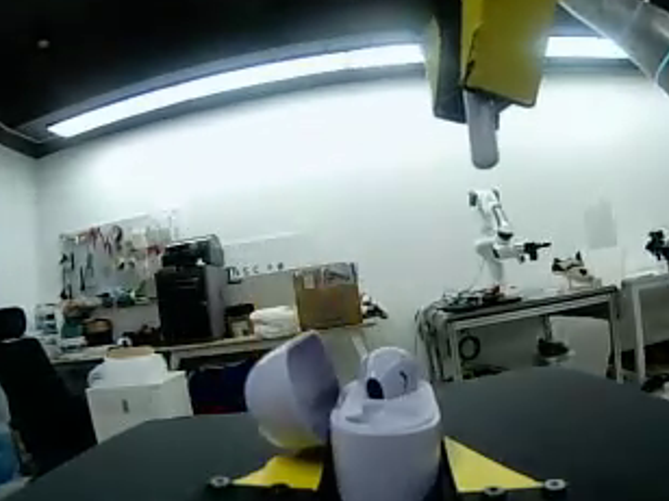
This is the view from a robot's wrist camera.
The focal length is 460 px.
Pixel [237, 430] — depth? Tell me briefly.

About 57 cm.

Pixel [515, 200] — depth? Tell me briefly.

About 306 cm.

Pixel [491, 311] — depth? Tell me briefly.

About 210 cm.

